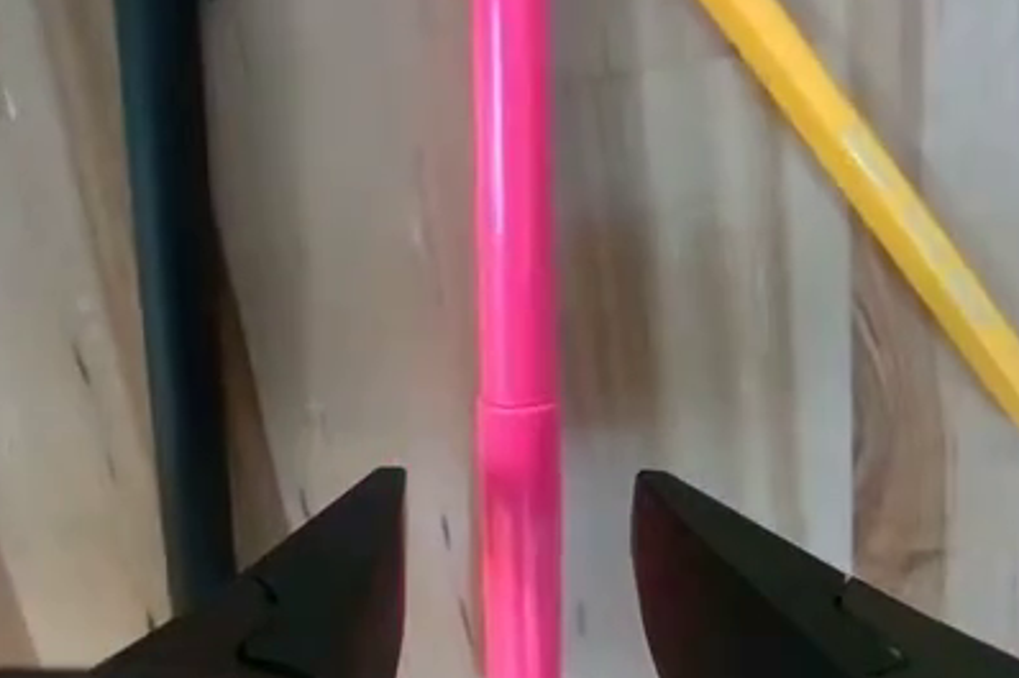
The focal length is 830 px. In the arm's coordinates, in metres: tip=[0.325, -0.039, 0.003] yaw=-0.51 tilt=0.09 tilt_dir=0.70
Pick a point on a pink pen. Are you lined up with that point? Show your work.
Pink pen: at (518, 336)
Going straight down, the gripper lands at: (533, 504)
Error right in the image ≈ -0.002 m
Error up in the image ≈ 0.023 m
Image right, in the arm's axes = (cos(yaw), sin(yaw)) = (cos(-0.51), sin(-0.51)) = (0.873, -0.488)
Image up, in the arm's axes = (-sin(yaw), cos(yaw)) = (0.488, 0.873)
Move = error right × image right + error up × image up = -0.002 × (0.873, -0.488) + 0.023 × (0.488, 0.873) = (0.009, 0.021) m
Target = tip + move = (0.325, -0.039) + (0.009, 0.021) = (0.334, -0.018) m
Distance to move = √(0.009² + 0.021²) = 0.023 m
Lined up (within 0.02 m)? 0.023 ≥ 0.02, so no
